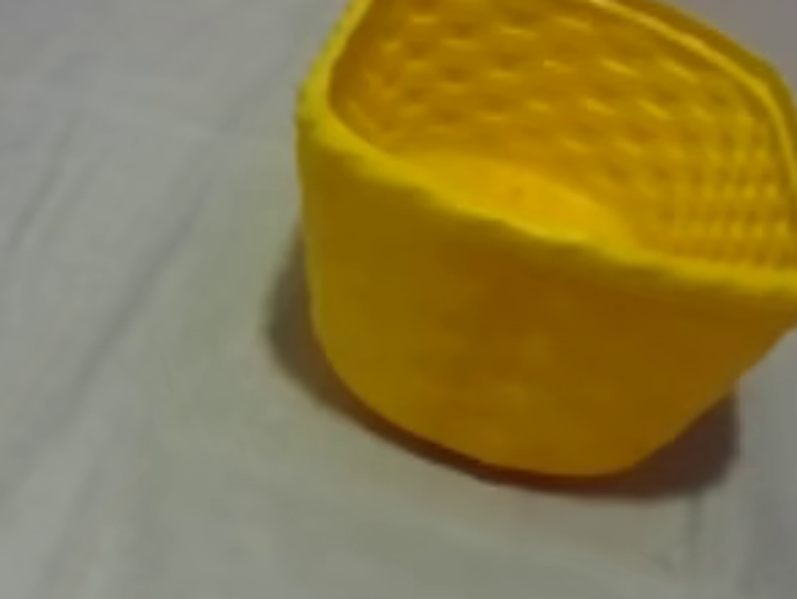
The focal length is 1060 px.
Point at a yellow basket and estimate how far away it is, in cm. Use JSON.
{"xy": [575, 243], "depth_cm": 27.6}
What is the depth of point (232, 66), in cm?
50.2
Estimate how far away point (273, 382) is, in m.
0.364
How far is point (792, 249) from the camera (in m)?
0.350
